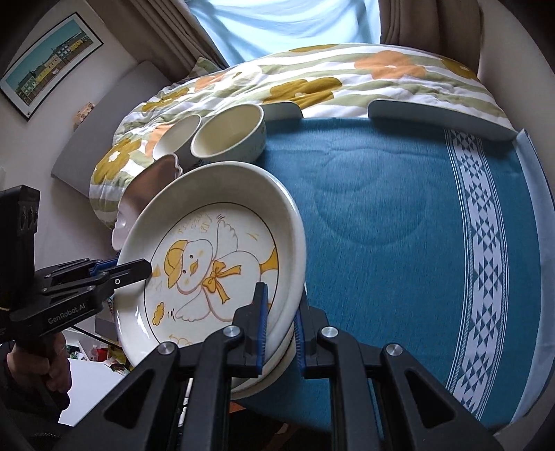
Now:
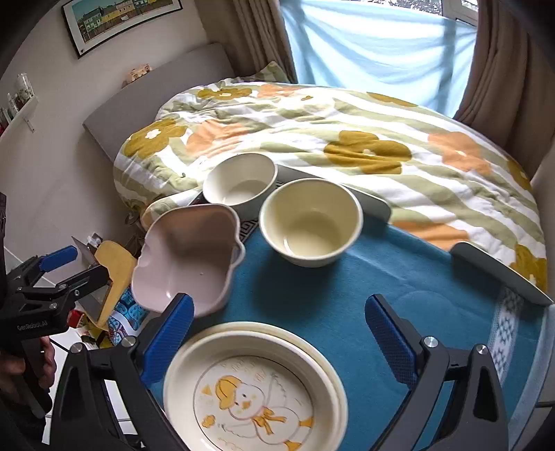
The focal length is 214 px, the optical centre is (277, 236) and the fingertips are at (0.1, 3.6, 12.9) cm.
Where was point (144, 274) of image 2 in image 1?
[122, 233]
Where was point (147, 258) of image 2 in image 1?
[122, 220]
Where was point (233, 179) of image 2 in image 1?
[176, 146]
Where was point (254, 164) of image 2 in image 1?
[187, 126]
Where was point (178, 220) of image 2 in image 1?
[140, 185]
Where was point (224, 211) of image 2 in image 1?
[168, 159]
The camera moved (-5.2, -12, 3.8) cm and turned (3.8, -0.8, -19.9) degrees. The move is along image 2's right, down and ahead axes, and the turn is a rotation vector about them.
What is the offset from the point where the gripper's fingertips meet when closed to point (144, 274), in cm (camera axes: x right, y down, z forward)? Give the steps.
In image 1: (122, 233)
Lens distortion: too large to triangulate
Depth by eye ~ 24.4 cm
Right of the camera ~ -18.0 cm
Down from the camera ~ 5.1 cm
From the fingertips = (right, down, depth) - fingertips = (-18.0, 5.1, 24.4) - (0.1, 3.6, 12.9) = (-18.1, 1.5, 11.5) cm
Would closing now pinch that exact spot? no
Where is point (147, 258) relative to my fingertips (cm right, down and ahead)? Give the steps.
In image 1: (122, 220)
Lens distortion: too large to triangulate
Depth by eye ~ 25.6 cm
Right of the camera ~ -18.1 cm
Down from the camera ~ 3.0 cm
From the fingertips = (right, down, depth) - fingertips = (-18.1, 3.0, 25.6) - (0.1, 3.6, 12.9) = (-18.2, -0.6, 12.7) cm
Would closing now pinch that exact spot? no
